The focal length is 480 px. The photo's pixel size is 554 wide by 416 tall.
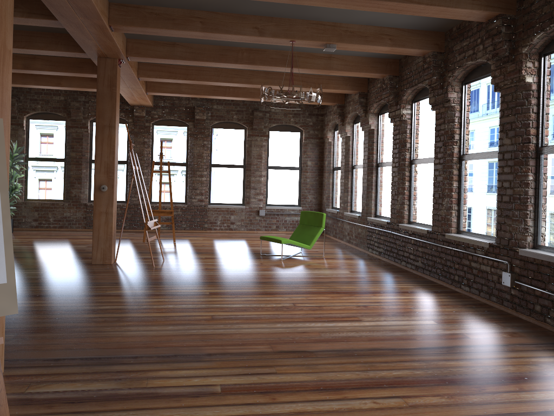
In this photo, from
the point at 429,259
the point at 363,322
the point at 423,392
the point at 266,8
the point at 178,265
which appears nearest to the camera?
the point at 423,392

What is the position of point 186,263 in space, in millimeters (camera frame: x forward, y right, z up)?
(7465, -1403, -1209)

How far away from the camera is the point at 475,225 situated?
19.7 feet

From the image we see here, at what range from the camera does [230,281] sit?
20.4 ft

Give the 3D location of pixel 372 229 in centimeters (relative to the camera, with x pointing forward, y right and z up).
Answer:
(899, 179, -82)

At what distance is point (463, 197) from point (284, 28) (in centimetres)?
320

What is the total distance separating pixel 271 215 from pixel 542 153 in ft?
26.9

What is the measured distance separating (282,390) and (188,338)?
47.1 inches

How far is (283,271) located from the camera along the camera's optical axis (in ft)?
23.2

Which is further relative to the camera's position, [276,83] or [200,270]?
[200,270]

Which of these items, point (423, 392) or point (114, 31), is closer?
point (423, 392)

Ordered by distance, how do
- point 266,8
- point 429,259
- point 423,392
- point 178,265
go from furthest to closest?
point 178,265 > point 429,259 > point 266,8 > point 423,392

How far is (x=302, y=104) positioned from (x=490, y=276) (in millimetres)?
3185

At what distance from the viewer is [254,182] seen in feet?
40.7

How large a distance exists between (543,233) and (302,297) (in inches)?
102

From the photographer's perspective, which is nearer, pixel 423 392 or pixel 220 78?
pixel 423 392

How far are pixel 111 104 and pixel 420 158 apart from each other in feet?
15.8

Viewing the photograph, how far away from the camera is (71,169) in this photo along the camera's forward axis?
1164cm

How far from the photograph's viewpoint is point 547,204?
189 inches

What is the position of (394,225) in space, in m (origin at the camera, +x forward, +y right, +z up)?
(8.04, 1.97, -0.67)

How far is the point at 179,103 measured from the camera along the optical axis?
12015mm

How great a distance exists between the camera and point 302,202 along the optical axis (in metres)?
12.7

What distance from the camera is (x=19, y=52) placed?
23.4ft
